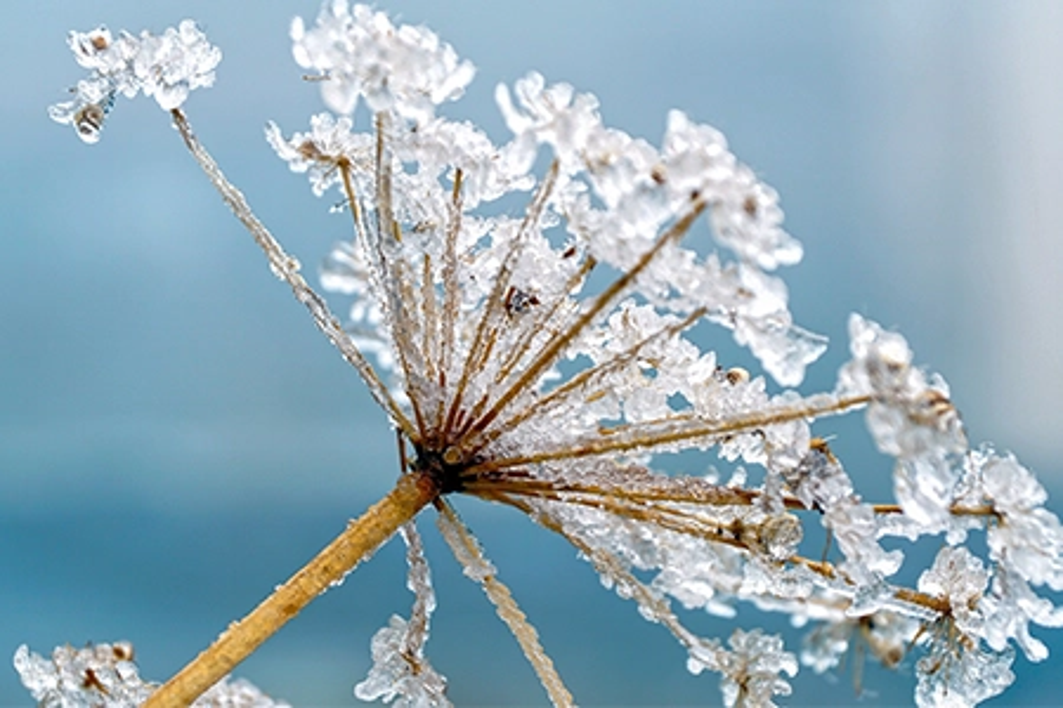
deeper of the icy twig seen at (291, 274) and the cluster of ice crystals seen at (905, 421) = icy twig
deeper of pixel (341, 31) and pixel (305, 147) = pixel (305, 147)
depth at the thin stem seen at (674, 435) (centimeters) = 13
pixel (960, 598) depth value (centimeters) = 14
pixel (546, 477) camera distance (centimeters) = 14
